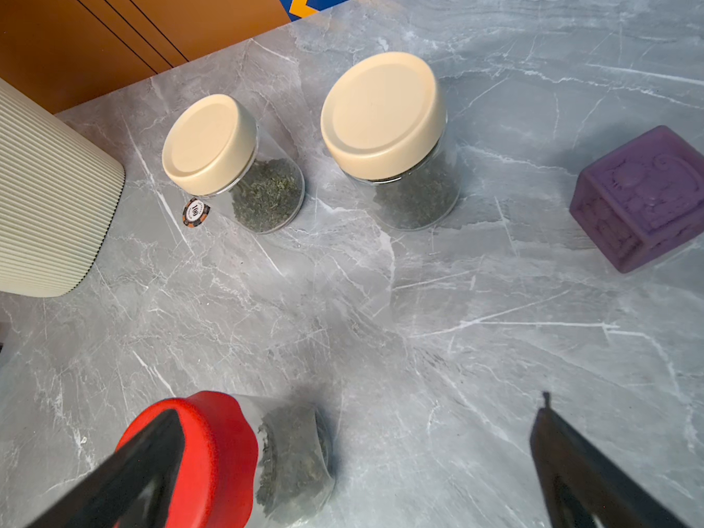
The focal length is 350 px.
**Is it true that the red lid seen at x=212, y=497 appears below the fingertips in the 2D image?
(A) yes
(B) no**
(A)

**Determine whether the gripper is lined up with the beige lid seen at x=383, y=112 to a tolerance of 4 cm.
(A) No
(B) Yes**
(A)

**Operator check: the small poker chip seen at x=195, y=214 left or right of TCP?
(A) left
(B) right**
(A)

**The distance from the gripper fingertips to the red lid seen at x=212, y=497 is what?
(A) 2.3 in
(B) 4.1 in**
(B)

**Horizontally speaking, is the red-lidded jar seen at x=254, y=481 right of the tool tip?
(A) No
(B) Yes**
(A)

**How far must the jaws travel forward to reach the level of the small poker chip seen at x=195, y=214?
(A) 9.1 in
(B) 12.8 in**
(B)

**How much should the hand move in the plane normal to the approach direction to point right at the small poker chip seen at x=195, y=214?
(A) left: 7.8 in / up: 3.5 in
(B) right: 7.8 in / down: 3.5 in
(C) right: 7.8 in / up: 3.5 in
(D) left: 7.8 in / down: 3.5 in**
(D)

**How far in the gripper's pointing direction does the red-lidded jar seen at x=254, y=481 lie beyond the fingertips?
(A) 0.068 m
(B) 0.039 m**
(B)

